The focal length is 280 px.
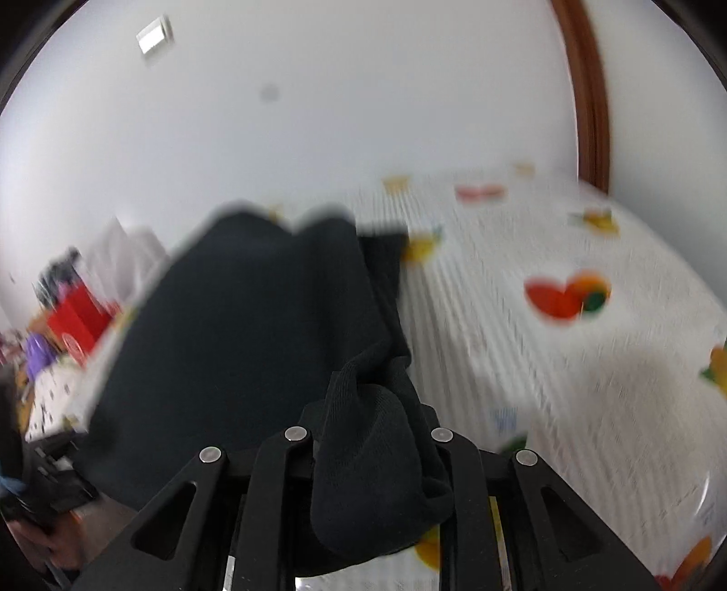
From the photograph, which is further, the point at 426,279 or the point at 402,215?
the point at 402,215

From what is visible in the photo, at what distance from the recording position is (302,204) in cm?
50.4

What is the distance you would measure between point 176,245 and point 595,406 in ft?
2.563

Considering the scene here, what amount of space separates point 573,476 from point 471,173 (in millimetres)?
476

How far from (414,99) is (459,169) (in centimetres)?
15.6

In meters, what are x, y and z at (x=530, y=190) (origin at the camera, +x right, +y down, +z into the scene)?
(0.247, -0.161, 0.344)

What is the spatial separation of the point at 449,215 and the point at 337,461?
0.319 m

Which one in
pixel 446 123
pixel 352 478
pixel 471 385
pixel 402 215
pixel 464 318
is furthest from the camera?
pixel 446 123

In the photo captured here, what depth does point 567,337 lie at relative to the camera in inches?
5.97

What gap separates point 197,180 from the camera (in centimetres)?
48.5

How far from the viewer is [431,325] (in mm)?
196

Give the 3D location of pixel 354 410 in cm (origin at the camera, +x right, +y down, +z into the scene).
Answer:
(-0.3, 3.7, 8.6)

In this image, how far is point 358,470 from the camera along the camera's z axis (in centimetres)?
6.4

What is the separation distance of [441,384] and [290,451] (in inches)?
4.34

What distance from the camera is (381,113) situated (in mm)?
415

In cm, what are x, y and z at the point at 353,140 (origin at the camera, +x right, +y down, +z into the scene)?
(-1.9, -27.7, 44.8)

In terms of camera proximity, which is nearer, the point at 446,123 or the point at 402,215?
the point at 402,215

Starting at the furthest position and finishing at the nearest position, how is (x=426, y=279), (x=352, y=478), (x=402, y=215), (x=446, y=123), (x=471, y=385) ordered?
1. (x=446, y=123)
2. (x=402, y=215)
3. (x=426, y=279)
4. (x=471, y=385)
5. (x=352, y=478)

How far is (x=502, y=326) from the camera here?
0.177 m

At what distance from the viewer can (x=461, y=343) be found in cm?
17.6

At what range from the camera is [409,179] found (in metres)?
0.473

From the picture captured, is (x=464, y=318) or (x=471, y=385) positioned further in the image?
(x=464, y=318)

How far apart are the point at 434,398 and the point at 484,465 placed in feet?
0.284
